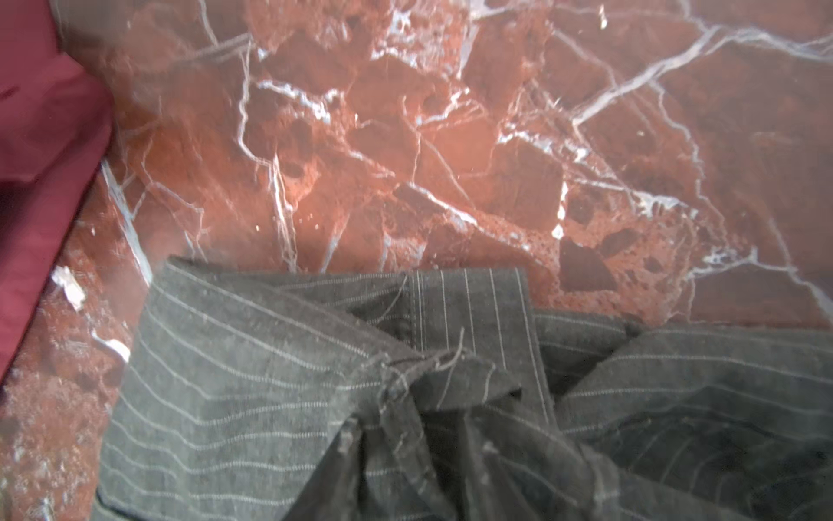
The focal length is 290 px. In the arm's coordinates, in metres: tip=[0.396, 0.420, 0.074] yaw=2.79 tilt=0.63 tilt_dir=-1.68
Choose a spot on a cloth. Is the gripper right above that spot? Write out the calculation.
Cloth: pixel (310, 398)
Where the gripper would land: (421, 383)
Offset right in the picture ≈ -0.029 m
Offset up in the picture ≈ 0.009 m, ignoring height (the point only appears below the landing spot because of the viewpoint)
Picture right, in the arm's axes = (cos(yaw), sin(yaw)) = (cos(2.79), sin(2.79)) = (-0.939, 0.344)
Picture up, in the arm's axes = (-sin(yaw), cos(yaw)) = (-0.344, -0.939)
Move = offset right · picture right + offset up · picture up = -0.029 · (-0.939, 0.344) + 0.009 · (-0.344, -0.939) = (0.024, -0.018) m
Goal = tip + move = (0.396, 0.420) + (0.024, -0.018) = (0.420, 0.402) m
Length of the move = √(0.024² + (-0.018)²) = 0.030 m
Lined up (within 0.02 m)? 0.030 ≥ 0.02, so no
